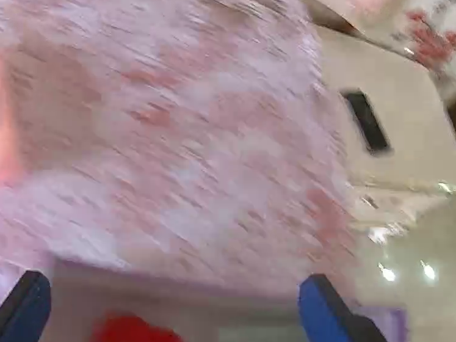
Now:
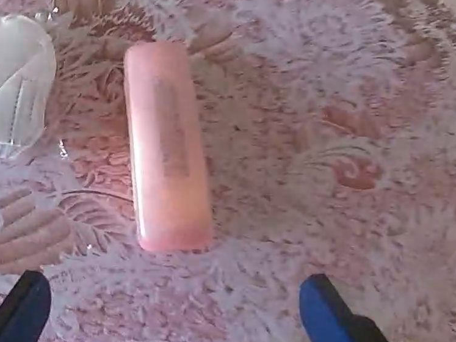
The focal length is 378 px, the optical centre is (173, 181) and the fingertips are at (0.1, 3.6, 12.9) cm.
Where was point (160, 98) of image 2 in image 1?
out of view
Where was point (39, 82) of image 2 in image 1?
out of view
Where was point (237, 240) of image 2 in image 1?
[49, 173]
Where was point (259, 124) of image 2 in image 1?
[67, 91]
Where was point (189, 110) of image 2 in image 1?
[2, 84]
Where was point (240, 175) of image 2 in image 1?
[50, 127]
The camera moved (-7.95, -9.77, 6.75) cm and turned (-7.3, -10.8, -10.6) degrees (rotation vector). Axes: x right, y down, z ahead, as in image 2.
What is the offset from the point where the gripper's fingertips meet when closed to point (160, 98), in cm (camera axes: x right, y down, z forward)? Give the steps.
Match in image 1: out of view, so can't triangulate
Depth by eye ≈ 23.0 cm
Right of the camera = (x - centre x) · depth / focal length = (160 - 173) · 23.0 / 378 = -0.8 cm
Down from the camera = (y - centre y) · depth / focal length = (98 - 181) · 23.0 / 378 = -5.1 cm
From the fingertips = (right, down, depth) - fingertips = (-0.8, -5.1, 23.0) - (0.1, 3.6, 12.9) = (-0.9, -8.7, 10.1) cm
Is that point where the fingertips would close? no
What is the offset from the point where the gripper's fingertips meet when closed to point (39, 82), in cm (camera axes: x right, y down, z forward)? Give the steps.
Match in image 1: out of view, so can't triangulate
Depth by eye ≈ 22.9 cm
Right of the camera ≈ -8.7 cm
Down from the camera ≈ -6.4 cm
From the fingertips = (right, down, depth) - fingertips = (-8.7, -6.4, 22.9) - (0.1, 3.6, 12.9) = (-8.8, -10.0, 10.0) cm
Is that point where the fingertips would close? no
